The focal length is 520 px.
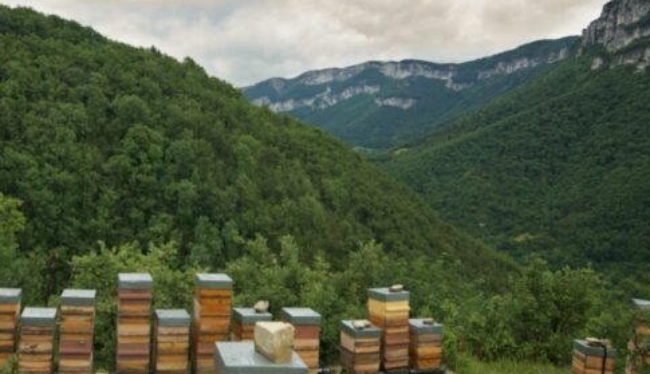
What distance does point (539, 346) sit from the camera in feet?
52.3

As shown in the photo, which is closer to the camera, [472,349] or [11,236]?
[472,349]

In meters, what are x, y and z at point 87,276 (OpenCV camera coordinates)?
(-5.78, 2.19, 11.61)

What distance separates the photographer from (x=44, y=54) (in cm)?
5714

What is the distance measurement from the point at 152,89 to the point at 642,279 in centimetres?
5862

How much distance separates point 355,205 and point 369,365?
48824 mm

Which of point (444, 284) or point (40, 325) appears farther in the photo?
point (444, 284)

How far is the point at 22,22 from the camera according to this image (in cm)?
6876

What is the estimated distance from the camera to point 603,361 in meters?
11.8

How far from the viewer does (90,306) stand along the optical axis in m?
7.78

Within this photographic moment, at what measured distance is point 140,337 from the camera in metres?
8.46

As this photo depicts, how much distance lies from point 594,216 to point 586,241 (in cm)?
861

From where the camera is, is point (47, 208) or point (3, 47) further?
point (3, 47)

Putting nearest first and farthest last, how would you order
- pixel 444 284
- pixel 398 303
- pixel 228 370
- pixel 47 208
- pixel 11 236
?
pixel 228 370, pixel 398 303, pixel 444 284, pixel 11 236, pixel 47 208

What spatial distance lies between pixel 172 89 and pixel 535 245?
192 feet

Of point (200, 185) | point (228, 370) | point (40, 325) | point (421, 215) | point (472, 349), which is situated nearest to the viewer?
point (228, 370)

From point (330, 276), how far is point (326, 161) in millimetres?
50182

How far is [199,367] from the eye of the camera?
8.94m

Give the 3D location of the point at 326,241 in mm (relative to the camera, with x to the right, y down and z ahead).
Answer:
(-577, 5152, 50696)

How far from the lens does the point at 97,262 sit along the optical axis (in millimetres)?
12090

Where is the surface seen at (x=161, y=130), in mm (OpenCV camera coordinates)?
(-17469, -6012, 52432)

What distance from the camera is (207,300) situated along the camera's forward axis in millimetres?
8714

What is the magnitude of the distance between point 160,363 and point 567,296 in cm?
1220
